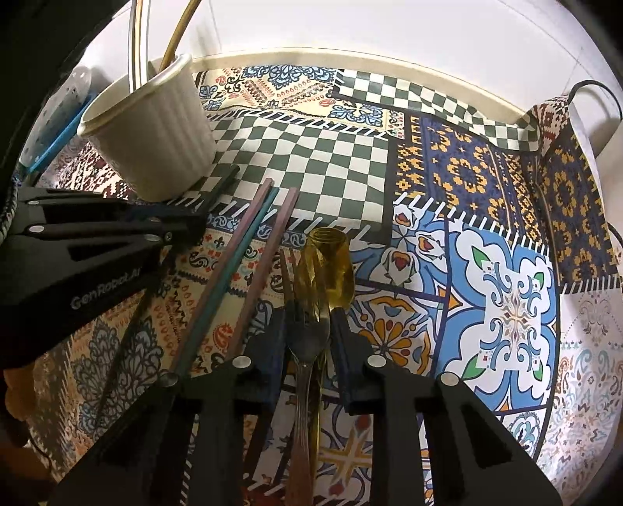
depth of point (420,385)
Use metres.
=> roughly 0.064 metres
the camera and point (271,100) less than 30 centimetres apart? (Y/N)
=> Y
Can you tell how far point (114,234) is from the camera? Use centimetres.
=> roughly 7.3 centimetres
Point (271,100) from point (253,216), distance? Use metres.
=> roughly 0.146 metres
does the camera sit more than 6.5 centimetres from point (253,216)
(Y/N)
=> Y
